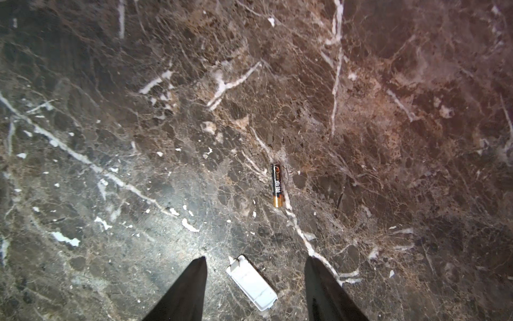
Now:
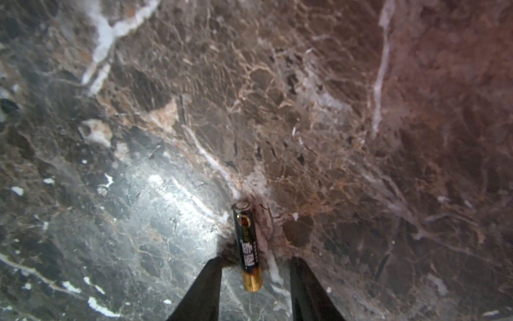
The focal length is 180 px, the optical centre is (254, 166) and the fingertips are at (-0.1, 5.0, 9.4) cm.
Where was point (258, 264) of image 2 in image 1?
[281, 193]
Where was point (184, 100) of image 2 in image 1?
[252, 116]
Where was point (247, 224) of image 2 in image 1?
[278, 171]
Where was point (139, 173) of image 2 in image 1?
[226, 148]
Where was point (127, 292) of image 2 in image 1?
[206, 215]
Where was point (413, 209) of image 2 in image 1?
[351, 171]
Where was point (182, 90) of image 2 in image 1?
[252, 112]
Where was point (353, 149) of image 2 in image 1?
[324, 141]
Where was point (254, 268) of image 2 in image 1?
[279, 194]
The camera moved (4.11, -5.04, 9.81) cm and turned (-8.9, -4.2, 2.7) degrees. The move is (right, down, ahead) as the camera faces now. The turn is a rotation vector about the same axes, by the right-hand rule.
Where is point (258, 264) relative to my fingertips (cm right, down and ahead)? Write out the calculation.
Same point in image 1: (281, 193)
Lens distortion: small
Without the rotation = (281, 193) rotated by (8.9, 4.2, -2.7) degrees = (295, 163)
Shift in y = 163 - 264 = -101 px
Pixels from centre = 163 - 166 = -3 px
Depth = (focal length * move down - pixels from centre * move ahead) / shift = (180 * (-5.04) - (-3) * 9.81) / (-101) = (-907.2 - (-29.43)) / (-101) = -877.77 / (-101) = 8.7 cm
Right of the camera: about 0.2 cm
Down from the camera: about 4.4 cm
From the fingertips = (right, down, depth) - fingertips = (0.2, 4.4, 8.7) - (-0.1, 5.0, 9.4) = (0.3, -0.6, -0.7) cm
Between the fingers? yes
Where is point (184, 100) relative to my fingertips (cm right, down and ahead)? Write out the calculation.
Same point in image 1: (252, 116)
Lens distortion: small
Without the rotation = (252, 116) rotated by (8.9, 4.2, -2.7) degrees = (262, 84)
Shift in x = 262 - 184 = 78 px
Pixels from centre = 262 - 254 = 8 px
Depth = (focal length * move right - pixels from centre * move ahead) / shift = (180 * 4.11 - 8 * 9.81) / 78 = (739.8 - 78.48) / 78 = 661.32 / 78 = 8.5 cm
Right of the camera: about -3.3 cm
Down from the camera: about -2.9 cm
From the fingertips = (right, down, depth) - fingertips = (-3.3, -2.9, 8.5) - (-0.1, 5.0, 9.4) = (-3.2, -7.9, -0.9) cm
Between the fingers? no
